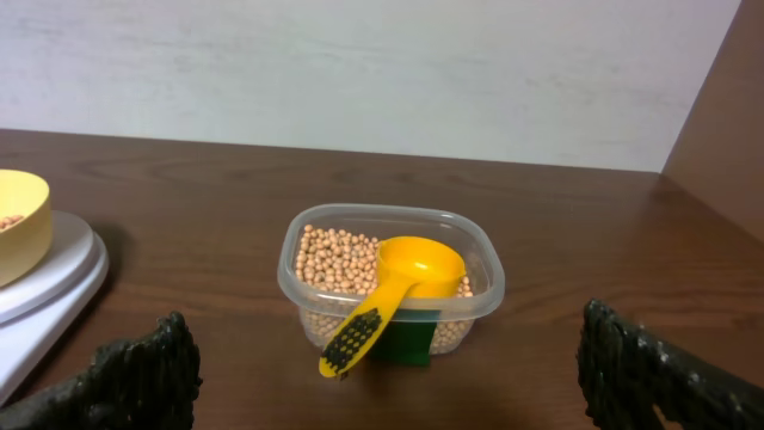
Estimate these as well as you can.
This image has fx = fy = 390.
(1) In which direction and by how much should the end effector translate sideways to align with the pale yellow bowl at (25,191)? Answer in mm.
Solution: About 272 mm left.
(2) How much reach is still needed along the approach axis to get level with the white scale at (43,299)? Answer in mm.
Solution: About 145 mm, forward only.
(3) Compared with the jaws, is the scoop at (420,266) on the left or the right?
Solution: Going by the photo, right.
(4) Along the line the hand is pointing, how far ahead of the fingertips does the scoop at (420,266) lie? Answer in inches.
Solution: The scoop at (420,266) is 7.1 in ahead.
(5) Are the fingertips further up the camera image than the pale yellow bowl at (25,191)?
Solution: No.
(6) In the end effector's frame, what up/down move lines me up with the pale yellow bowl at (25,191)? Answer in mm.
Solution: The gripper should go 36 mm down.
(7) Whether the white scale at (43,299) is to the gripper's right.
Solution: no
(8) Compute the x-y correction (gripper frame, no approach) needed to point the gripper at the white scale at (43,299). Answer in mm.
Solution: Move 235 mm left and 95 mm down.
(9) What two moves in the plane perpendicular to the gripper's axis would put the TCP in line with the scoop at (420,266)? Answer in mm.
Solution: It's 31 mm right and 88 mm down.
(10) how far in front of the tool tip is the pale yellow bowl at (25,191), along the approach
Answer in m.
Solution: Estimated 0.201 m.
